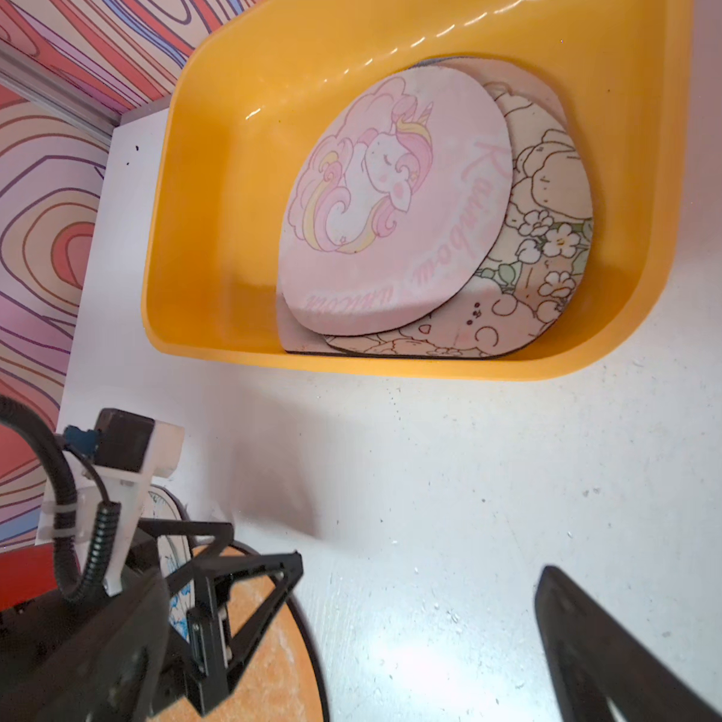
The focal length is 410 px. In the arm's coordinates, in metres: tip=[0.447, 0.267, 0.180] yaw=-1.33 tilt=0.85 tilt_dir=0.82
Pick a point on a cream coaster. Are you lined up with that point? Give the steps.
Cream coaster: at (540, 207)
Spot straight below the gripper: (513, 515)
Gap right in the image ≈ 0.030 m
Gap up in the image ≈ 0.156 m
Image right, in the arm's axes = (cos(yaw), sin(yaw)) = (cos(-1.33), sin(-1.33)) = (0.238, -0.971)
Image up, in the arm's axes = (-sin(yaw), cos(yaw)) = (0.971, 0.238)
Move = gap right * image right + gap up * image up = 0.030 * (0.238, -0.971) + 0.156 * (0.971, 0.238) = (0.159, 0.008) m
New position = tip + move = (0.447, 0.267) + (0.159, 0.008) = (0.606, 0.275) m
Length of the move = sqrt(0.159^2 + 0.008^2) = 0.159 m
Lined up (within 0.02 m)? 0.159 >= 0.02, so no
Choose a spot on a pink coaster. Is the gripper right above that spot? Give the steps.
Pink coaster: at (390, 207)
Spot straight below the gripper: (513, 515)
Gap right in the image ≈ -0.059 m
Gap up in the image ≈ 0.180 m
Image right, in the arm's axes = (cos(yaw), sin(yaw)) = (cos(-1.33), sin(-1.33)) = (0.238, -0.971)
Image up, in the arm's axes = (-sin(yaw), cos(yaw)) = (0.971, 0.238)
Move = gap right * image right + gap up * image up = -0.059 * (0.238, -0.971) + 0.180 * (0.971, 0.238) = (0.161, 0.100) m
New position = tip + move = (0.447, 0.267) + (0.161, 0.100) = (0.608, 0.367) m
Length of the move = sqrt(0.161^2 + 0.100^2) = 0.190 m
Lined up (within 0.02 m)? 0.190 >= 0.02, so no
